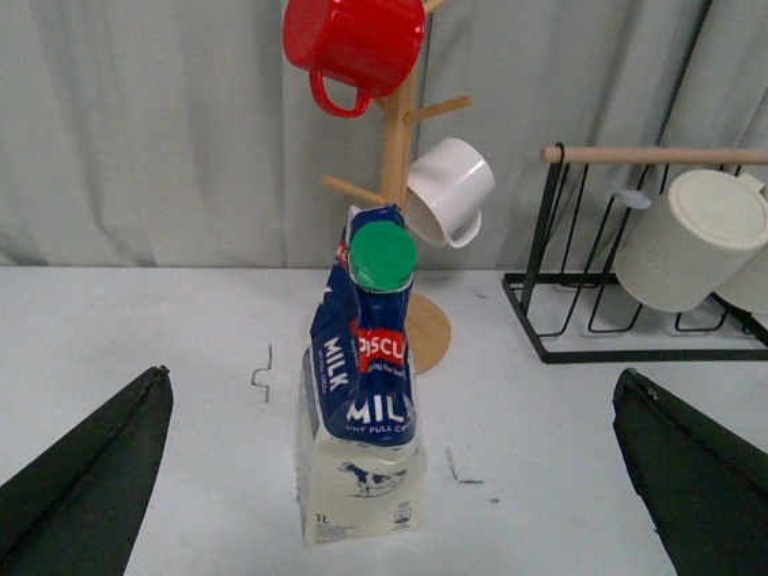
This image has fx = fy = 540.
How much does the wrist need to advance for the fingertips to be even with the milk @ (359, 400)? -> 0.112 meters
